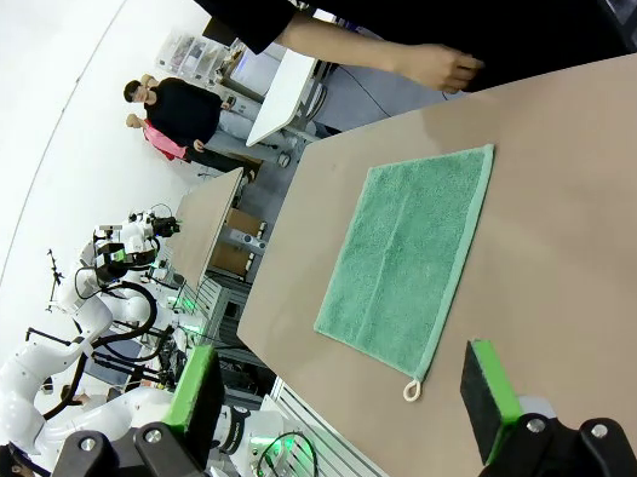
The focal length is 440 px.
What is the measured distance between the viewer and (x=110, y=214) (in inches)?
193.96

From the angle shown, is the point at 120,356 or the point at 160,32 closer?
the point at 120,356

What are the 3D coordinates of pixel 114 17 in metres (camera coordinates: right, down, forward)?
(-2.482, -2.659, 4.467)

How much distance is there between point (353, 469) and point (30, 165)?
16.987 ft

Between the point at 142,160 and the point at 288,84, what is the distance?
3744mm

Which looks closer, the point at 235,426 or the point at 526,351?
the point at 526,351

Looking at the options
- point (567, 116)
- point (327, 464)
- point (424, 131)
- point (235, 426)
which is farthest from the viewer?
point (235, 426)

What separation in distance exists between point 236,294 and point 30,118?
401.6cm

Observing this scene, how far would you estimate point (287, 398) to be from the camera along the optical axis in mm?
1108

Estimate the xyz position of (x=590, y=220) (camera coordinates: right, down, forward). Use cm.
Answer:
(29.7, -1.9, 41.8)

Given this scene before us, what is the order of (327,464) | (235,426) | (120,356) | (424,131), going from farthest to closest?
(120,356)
(235,426)
(327,464)
(424,131)

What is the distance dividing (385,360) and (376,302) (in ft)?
0.357

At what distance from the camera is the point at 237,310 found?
7.406ft

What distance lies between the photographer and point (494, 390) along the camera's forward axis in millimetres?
116

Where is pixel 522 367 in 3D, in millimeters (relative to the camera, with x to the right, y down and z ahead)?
(222, 141, 432)

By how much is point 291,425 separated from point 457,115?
816 mm

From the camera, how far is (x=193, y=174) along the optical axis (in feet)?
17.428

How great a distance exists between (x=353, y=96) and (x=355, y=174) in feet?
8.898

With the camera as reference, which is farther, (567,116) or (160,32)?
(160,32)

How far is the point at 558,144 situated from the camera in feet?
1.606

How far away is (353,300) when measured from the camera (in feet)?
2.527

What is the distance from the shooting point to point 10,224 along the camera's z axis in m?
4.393

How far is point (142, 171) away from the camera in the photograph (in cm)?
501.5
